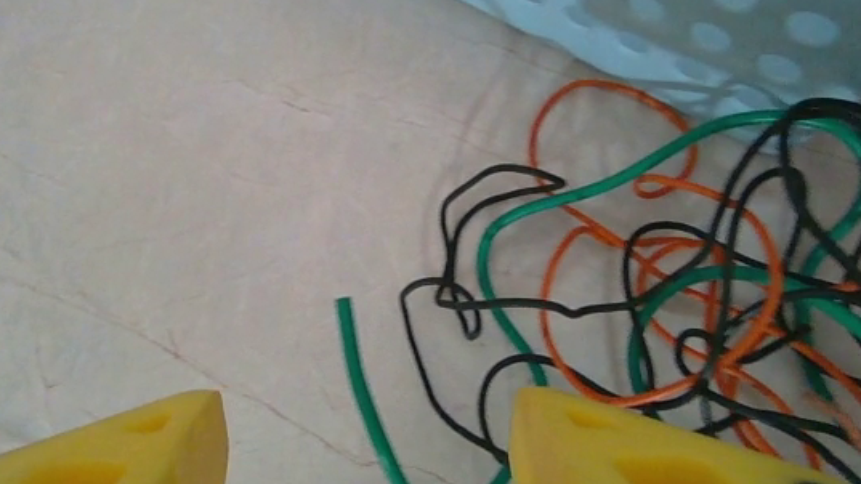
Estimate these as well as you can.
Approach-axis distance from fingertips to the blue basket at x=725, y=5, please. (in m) About 0.057 meters.
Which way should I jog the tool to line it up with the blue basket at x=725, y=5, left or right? The answer is right.
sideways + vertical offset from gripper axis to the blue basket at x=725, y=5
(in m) Shift 0.070 meters right and 0.050 meters up.
